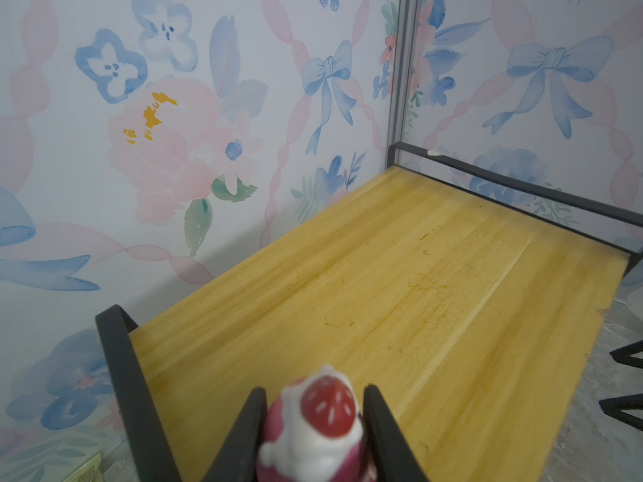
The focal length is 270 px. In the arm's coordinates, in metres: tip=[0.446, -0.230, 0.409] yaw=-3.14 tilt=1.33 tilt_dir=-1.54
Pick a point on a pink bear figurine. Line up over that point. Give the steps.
Pink bear figurine: pixel (324, 417)
Spot straight below the gripper: (310, 402)
Offset right in the image ≈ 0.007 m
Offset up in the image ≈ -0.014 m
Image right, in the arm's axes = (cos(yaw), sin(yaw)) = (cos(-3.14), sin(-3.14)) = (-1.000, -0.002)
Image up, in the arm's axes = (-sin(yaw), cos(yaw)) = (0.002, -1.000)
Move = offset right × image right + offset up × image up = 0.007 × (-1.000, -0.002) + (-0.014) × (0.002, -1.000) = (-0.007, 0.014) m
Goal = tip + move = (0.446, -0.230) + (-0.007, 0.014) = (0.439, -0.216) m
Distance to move = √((-0.007)² + 0.014²) = 0.016 m
Already lined up (within 0.02 m)? 0.016 < 0.02, so yes
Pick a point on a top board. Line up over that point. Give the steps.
Top board: pixel (413, 292)
Spot straight below the gripper: (310, 402)
Offset right in the image ≈ 0.065 m
Offset up in the image ≈ 0.081 m
Image right, in the arm's axes = (cos(yaw), sin(yaw)) = (cos(-3.14), sin(-3.14)) = (-1.000, -0.002)
Image up, in the arm's axes = (-sin(yaw), cos(yaw)) = (0.002, -1.000)
Move = offset right × image right + offset up × image up = 0.065 × (-1.000, -0.002) + 0.081 × (0.002, -1.000) = (-0.065, -0.081) m
Goal = tip + move = (0.446, -0.230) + (-0.065, -0.081) = (0.381, -0.311) m
Distance to move = √((-0.065)² + (-0.081)²) = 0.104 m
Already lined up (within 0.02 m)? 0.104 ≥ 0.02, so no
